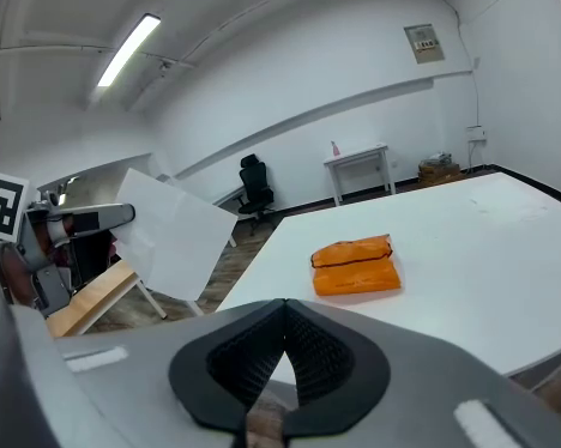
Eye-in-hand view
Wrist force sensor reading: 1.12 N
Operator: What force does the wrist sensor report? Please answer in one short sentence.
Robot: The wrist sensor reports a force of 1.12 N.
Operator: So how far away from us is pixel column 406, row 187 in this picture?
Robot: 2.03 m
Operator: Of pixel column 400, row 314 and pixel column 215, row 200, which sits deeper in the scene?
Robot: Pixel column 215, row 200
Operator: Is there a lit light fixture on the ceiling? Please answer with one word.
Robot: Yes
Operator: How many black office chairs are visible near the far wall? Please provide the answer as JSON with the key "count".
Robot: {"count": 1}
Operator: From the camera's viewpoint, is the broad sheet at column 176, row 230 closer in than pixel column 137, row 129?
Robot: Yes
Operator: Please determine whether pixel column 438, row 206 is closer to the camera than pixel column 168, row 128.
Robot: Yes
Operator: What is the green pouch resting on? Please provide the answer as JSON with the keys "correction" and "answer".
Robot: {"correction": "The pouch is orange, not green.", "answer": "a white tabletop"}
